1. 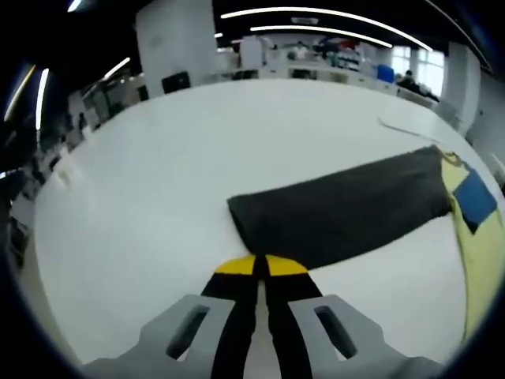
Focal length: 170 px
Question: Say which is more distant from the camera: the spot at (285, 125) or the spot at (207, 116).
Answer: the spot at (207, 116)

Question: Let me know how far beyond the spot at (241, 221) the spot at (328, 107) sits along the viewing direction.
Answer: 9.5 in

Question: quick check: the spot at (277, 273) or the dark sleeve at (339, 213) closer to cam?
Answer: the spot at (277, 273)

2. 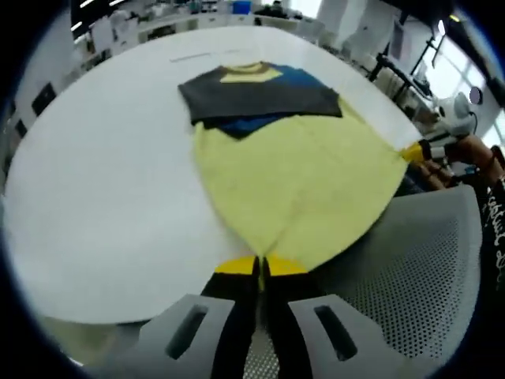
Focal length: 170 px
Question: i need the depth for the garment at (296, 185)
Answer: 7.2 in

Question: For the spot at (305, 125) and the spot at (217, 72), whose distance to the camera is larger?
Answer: the spot at (217, 72)

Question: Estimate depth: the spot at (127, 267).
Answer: 5.0 in

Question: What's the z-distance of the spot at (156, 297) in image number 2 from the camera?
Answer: 4.7 in

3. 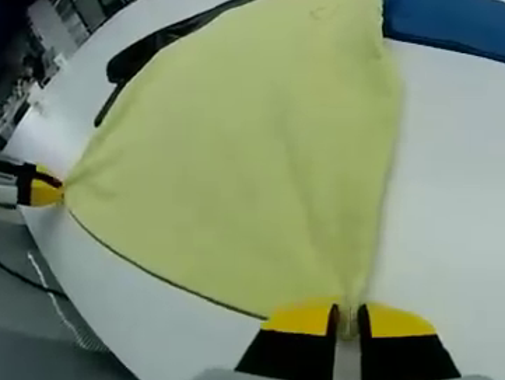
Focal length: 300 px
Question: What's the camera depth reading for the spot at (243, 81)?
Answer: 9.7 in

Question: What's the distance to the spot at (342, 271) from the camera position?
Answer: 4.8 in

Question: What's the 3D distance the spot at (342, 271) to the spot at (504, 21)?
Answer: 10.1 in

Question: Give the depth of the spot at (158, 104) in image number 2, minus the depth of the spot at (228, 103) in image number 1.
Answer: -8.8 in

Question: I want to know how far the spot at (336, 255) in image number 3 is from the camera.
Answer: 5.0 in

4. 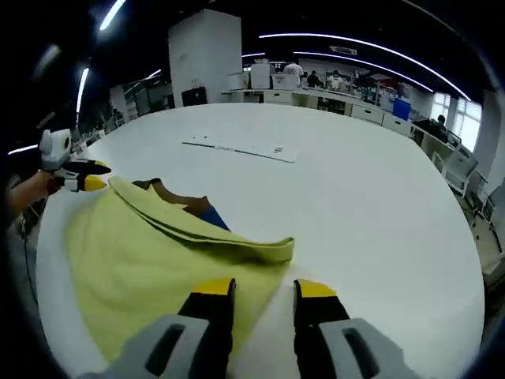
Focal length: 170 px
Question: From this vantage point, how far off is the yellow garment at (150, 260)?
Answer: 5.1 in

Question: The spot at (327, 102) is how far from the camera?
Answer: 142.4 in

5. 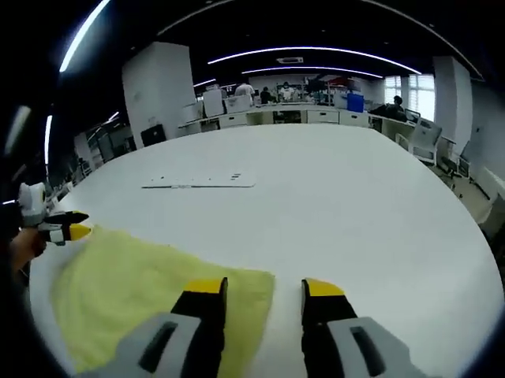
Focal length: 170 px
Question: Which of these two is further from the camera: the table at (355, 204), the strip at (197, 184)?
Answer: the strip

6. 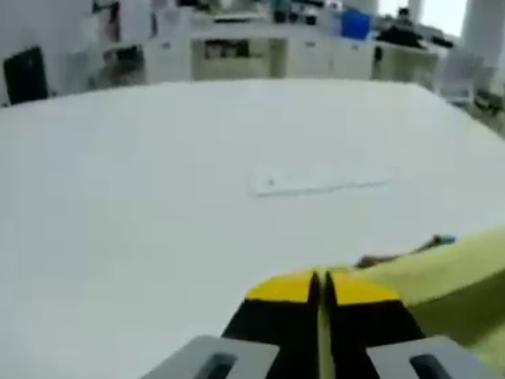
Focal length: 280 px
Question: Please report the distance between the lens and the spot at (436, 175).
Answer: 17.5 in

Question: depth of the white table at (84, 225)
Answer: 14.6 in

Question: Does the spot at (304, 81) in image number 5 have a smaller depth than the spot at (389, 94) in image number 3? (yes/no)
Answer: no

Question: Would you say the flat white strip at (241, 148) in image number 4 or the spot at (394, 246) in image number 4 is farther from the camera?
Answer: the flat white strip at (241, 148) in image number 4

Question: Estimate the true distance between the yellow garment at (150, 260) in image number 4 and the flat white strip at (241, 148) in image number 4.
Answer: 10.2 in

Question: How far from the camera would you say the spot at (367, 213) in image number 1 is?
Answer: 5.5 in

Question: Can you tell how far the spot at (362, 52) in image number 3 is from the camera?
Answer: 7.7 in

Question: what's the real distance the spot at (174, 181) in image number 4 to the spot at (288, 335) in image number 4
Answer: 10.1 in

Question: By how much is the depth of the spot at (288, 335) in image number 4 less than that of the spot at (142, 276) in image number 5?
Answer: 1.5 in

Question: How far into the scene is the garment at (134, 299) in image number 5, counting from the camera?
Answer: 4.1 in

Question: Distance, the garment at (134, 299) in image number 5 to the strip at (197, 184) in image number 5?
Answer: 9.1 in

